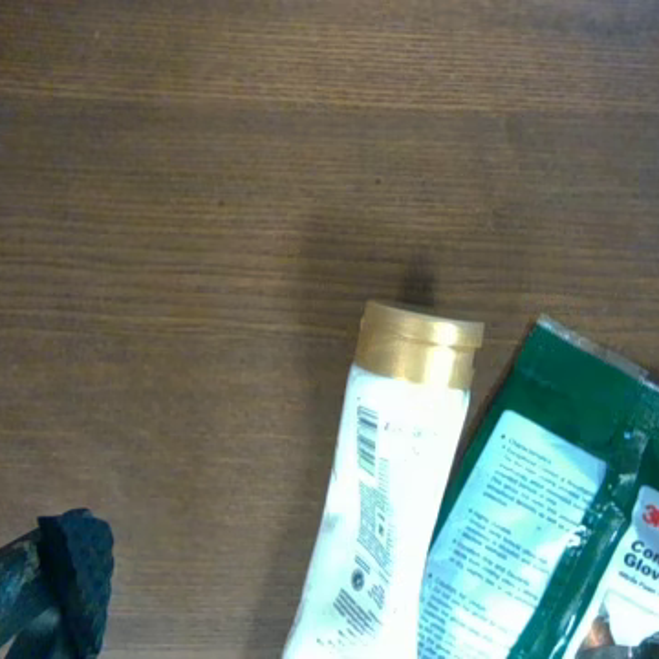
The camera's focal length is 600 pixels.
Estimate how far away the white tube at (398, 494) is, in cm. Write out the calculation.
True size ≈ 4.2 cm
Edges: (333, 481), (438, 503)
Apparent size = √((438 − 333)² + (503 − 481)²) = 107 px
Depth = focal length × true size / apparent size = 600 × 4.2 / 107 = 23.6 cm
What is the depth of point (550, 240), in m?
0.268
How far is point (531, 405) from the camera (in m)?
0.265
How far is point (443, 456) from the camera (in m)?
0.223
